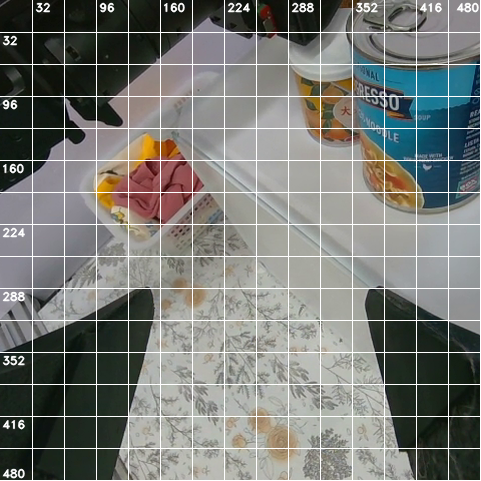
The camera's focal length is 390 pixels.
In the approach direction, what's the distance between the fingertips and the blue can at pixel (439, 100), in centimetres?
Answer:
approx. 8.7 centimeters
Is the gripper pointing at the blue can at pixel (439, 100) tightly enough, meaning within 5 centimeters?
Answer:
nope
